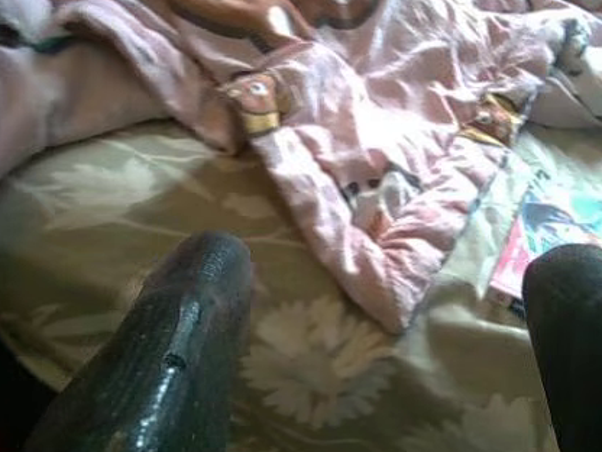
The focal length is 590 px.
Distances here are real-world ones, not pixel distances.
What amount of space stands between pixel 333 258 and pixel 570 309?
13.04 inches

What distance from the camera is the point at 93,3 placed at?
48.1 cm

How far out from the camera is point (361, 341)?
0.40 meters

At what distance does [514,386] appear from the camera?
387 mm

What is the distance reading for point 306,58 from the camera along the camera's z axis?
1.584 ft

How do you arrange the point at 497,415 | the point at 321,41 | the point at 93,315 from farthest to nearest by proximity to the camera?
the point at 321,41 > the point at 93,315 > the point at 497,415

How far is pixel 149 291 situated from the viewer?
0.08 m

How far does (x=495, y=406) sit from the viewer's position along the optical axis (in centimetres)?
38.8

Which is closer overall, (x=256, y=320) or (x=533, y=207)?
(x=256, y=320)

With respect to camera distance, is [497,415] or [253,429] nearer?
[497,415]

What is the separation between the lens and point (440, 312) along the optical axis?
15.99 inches

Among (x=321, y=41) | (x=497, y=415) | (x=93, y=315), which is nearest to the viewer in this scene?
(x=497, y=415)

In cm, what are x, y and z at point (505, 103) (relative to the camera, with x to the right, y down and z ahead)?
(19.3, -11.6, 54.2)

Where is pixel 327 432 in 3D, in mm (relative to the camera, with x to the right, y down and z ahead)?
(20, 155, 435)

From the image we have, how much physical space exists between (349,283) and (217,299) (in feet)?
1.08

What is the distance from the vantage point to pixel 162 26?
1.681ft

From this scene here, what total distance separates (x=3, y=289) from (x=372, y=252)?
0.30 m

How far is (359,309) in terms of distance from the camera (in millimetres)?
410

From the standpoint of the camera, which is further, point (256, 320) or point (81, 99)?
point (81, 99)

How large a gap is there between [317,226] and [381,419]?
147mm

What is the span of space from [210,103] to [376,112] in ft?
0.48

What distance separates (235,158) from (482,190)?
0.21 metres

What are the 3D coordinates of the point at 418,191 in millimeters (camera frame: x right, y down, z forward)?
(94, -27, 466)
